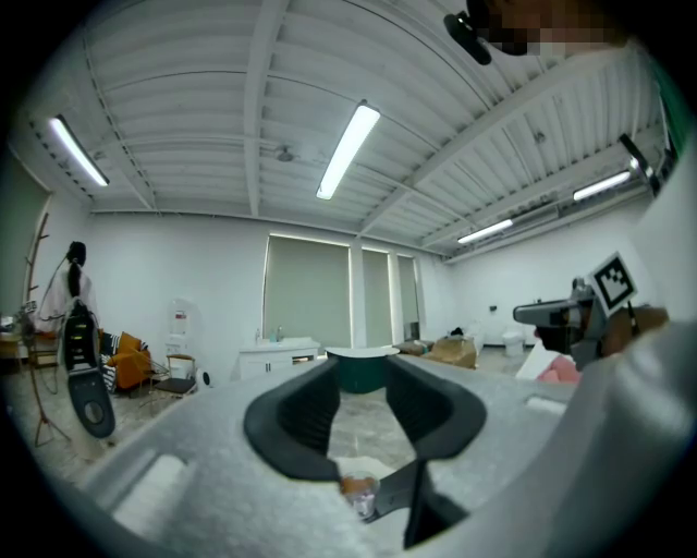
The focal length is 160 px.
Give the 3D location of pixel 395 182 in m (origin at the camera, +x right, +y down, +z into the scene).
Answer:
(0.443, -1.104, 1.771)

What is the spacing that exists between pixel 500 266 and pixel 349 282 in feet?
12.719

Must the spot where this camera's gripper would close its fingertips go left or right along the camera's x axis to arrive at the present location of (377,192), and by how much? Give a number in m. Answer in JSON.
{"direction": "right", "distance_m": 0.274}

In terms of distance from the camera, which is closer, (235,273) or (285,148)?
(285,148)

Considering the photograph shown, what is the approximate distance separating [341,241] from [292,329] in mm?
1874

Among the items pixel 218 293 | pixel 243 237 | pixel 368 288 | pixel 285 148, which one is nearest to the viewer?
pixel 285 148

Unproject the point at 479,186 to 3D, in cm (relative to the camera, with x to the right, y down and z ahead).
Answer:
(186.1, -136.6, 200.4)

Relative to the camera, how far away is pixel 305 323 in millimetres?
2595

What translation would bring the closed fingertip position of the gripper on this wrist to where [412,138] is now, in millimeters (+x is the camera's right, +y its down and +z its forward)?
(559, -1499, 1284)

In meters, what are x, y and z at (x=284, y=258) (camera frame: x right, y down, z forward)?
(-1.256, -0.289, 2.660)

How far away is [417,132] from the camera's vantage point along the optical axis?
1304 millimetres

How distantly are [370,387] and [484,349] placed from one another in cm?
326.0

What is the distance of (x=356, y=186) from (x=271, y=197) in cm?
128.6

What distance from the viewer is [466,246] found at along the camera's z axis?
13.858ft

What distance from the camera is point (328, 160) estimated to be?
4.641 feet

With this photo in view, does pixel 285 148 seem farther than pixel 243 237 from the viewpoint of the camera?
No

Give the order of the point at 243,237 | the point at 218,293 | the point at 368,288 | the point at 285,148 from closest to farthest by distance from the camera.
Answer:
1. the point at 285,148
2. the point at 218,293
3. the point at 243,237
4. the point at 368,288

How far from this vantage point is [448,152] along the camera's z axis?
1.398 m

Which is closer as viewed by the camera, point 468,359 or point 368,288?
point 468,359

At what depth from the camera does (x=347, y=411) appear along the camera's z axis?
1.612 m

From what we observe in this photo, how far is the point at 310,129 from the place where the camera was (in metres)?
1.249

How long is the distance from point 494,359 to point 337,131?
14.954ft

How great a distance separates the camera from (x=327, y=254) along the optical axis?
10.089 ft

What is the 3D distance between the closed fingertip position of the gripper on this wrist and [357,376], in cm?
237.4

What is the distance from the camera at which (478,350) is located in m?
3.246

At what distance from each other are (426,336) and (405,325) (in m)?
0.588

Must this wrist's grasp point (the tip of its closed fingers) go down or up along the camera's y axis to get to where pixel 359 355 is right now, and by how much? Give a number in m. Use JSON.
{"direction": "down", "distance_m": 1.094}
